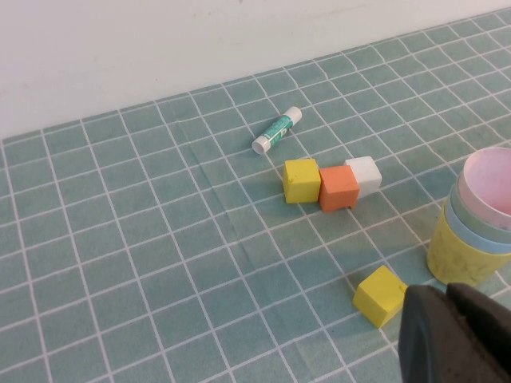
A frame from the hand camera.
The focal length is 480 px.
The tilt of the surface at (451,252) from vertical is 7 degrees.
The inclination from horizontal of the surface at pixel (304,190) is 90 degrees.
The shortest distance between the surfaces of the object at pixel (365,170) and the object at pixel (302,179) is 36 millimeters.
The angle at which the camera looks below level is 50 degrees.
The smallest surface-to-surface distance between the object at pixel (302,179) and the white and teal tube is 50 millimeters.
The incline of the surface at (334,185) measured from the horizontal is 4 degrees.
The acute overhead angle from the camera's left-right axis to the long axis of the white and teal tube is 51 degrees.
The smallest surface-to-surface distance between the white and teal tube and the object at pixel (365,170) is 89 millimeters.
